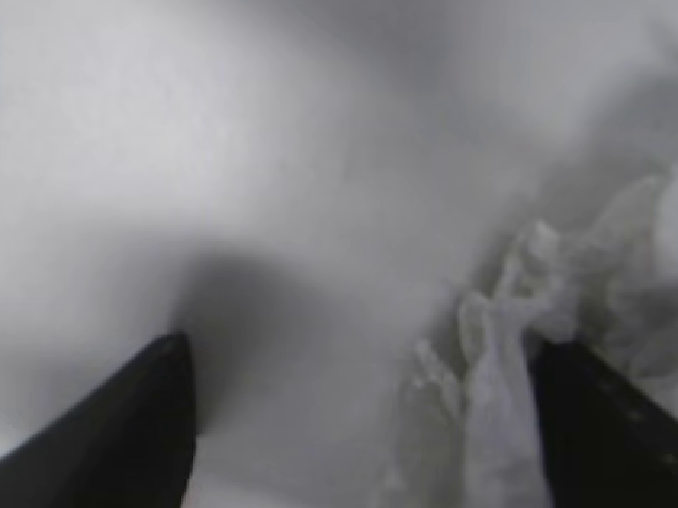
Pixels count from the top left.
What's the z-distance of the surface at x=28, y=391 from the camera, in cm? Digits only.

13.8

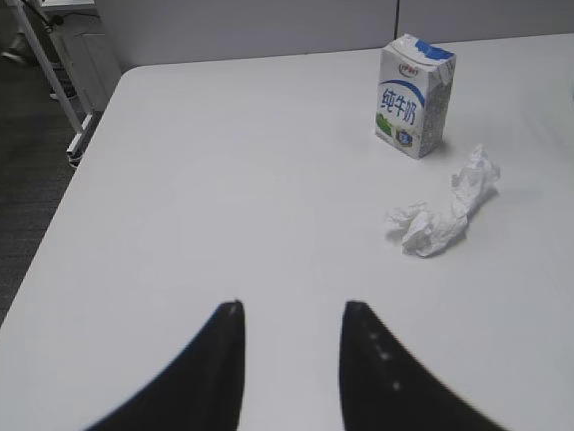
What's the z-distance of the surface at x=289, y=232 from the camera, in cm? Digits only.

45.4

